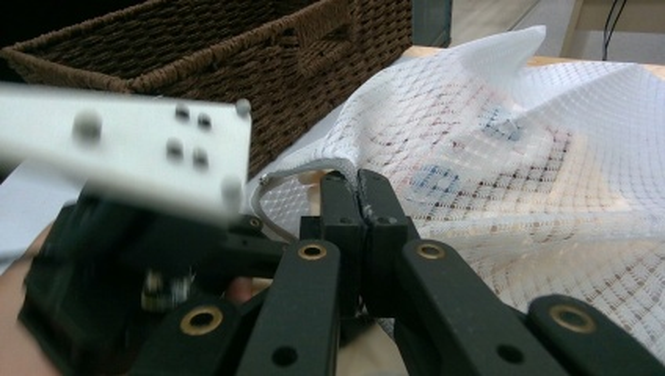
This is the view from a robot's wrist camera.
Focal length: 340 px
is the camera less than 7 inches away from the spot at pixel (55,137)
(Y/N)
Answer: Y
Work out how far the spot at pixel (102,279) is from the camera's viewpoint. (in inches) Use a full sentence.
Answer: Seen from the camera, the spot at pixel (102,279) lies at a depth of 3.9 inches.
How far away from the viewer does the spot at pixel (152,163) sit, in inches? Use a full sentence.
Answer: Measured from the camera, the spot at pixel (152,163) is 3.7 inches away.
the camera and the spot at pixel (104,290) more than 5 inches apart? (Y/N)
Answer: N
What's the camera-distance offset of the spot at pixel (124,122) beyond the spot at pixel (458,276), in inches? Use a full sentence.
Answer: The depth of the spot at pixel (124,122) exceeds that of the spot at pixel (458,276) by 1.3 inches.
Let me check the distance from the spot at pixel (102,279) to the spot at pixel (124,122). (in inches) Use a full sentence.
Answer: Measured point to point, the spot at pixel (102,279) and the spot at pixel (124,122) are 1.8 inches apart.
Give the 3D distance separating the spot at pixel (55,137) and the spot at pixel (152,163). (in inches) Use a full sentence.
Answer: The 3D distance between the spot at pixel (55,137) and the spot at pixel (152,163) comes to 0.9 inches.
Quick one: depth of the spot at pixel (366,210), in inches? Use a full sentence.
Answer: From the lens, the spot at pixel (366,210) is about 3.5 inches away.
